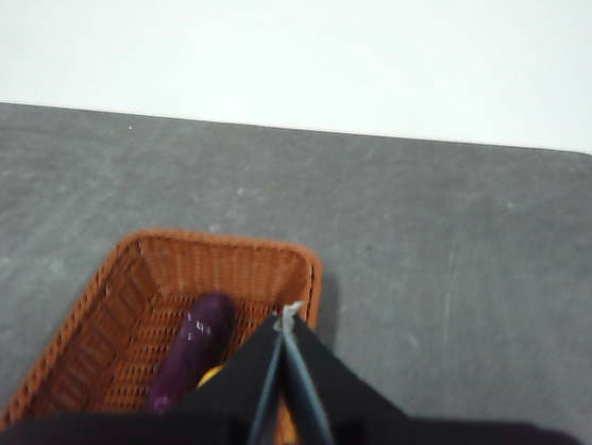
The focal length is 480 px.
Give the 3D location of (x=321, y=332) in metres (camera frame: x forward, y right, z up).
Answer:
(0.455, 0.024, -0.105)

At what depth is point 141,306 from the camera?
44.7 centimetres

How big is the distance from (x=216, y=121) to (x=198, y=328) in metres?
0.47

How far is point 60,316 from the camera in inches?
17.81

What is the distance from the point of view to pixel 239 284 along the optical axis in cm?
46.5

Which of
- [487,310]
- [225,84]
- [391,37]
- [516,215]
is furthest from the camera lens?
[225,84]

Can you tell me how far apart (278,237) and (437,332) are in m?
0.20

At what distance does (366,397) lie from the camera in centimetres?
8.5

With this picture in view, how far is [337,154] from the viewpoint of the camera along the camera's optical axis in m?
0.71

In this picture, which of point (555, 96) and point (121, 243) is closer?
point (121, 243)

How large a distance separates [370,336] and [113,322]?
0.23m

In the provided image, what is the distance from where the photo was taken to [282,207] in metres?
0.61

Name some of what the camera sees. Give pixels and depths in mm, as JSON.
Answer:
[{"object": "purple eggplant", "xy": [197, 343], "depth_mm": 375}, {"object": "basket", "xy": [216, 240], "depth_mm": 455}]

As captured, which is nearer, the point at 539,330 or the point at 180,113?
the point at 539,330

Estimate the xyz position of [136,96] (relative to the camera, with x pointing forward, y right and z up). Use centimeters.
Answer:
(76.9, -25.5, 20.2)

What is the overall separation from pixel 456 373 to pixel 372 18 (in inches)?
18.71

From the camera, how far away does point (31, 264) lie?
0.50 meters

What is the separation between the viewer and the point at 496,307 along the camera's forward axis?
0.49 meters
